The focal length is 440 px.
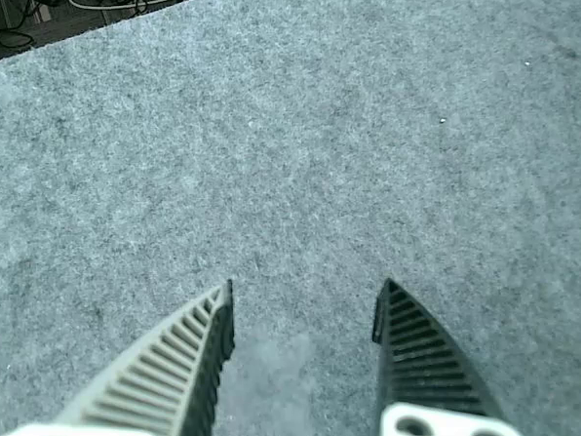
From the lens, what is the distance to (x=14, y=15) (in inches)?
46.38

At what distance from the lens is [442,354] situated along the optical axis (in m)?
0.095

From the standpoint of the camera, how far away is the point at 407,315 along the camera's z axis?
108mm

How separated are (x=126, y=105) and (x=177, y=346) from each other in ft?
0.672

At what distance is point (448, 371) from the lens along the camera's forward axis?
0.091 m

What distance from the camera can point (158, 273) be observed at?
0.246m

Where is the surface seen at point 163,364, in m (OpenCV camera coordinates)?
(-0.027, 0.030, 0.092)

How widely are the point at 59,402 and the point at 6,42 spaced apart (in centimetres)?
127.1

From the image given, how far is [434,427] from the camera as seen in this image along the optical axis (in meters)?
0.073

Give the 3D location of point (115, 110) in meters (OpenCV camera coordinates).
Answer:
(-0.104, -0.064, 0.263)

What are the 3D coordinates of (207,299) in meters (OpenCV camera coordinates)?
(-0.022, 0.021, 0.115)

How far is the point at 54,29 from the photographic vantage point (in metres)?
1.184

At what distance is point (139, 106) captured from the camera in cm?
26.4

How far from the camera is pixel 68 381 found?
0.764 feet

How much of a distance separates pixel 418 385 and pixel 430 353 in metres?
0.011
